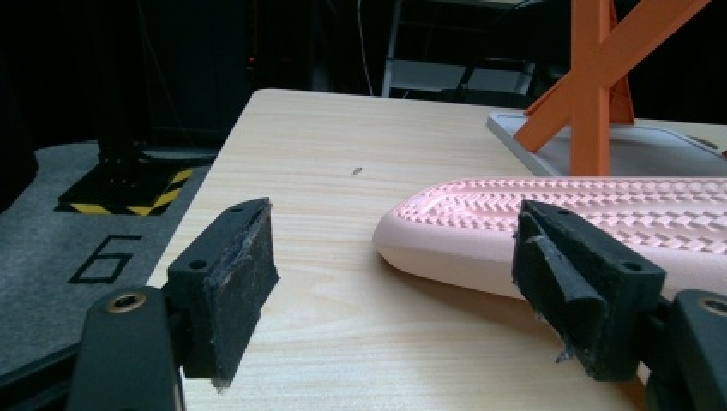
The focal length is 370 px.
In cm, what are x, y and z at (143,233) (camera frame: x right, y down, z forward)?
(-71.5, 9.1, 120.0)

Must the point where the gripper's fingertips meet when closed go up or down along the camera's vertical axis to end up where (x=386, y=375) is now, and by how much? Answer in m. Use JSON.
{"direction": "down", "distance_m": 0.062}

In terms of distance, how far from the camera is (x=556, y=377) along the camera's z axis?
15.8 centimetres

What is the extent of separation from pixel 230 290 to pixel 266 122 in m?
0.323

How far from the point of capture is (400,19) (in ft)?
6.248

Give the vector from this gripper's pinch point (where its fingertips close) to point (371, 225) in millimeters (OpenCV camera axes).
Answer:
(-5, 5, 127)

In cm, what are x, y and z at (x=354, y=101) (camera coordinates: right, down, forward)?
(-1.2, -12.9, 46.2)

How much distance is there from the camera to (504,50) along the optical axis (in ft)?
3.218

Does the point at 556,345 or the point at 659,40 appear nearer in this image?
the point at 556,345

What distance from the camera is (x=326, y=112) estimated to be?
41.8cm

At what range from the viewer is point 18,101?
130.5 cm

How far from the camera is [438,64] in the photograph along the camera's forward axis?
193.6cm

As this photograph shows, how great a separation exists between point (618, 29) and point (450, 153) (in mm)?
156

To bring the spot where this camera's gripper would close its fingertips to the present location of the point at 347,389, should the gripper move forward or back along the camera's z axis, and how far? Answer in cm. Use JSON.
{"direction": "forward", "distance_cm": 3.1}

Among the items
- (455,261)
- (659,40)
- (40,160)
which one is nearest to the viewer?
(455,261)

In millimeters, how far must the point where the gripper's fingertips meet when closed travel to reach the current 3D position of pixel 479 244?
56

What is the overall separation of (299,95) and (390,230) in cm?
33.4

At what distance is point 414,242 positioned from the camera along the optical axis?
6.77 inches

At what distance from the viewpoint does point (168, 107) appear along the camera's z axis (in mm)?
1590

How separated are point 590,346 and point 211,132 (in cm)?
181.4

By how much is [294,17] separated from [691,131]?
1516 millimetres

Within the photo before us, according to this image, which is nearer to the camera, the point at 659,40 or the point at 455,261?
the point at 455,261

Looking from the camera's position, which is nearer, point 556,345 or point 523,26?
point 556,345

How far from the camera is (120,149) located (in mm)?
1333

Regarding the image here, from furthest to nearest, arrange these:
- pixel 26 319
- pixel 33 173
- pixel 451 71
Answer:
pixel 451 71, pixel 33 173, pixel 26 319

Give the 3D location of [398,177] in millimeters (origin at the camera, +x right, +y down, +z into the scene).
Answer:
(28, -23, 300)

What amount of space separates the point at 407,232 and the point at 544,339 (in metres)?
0.083
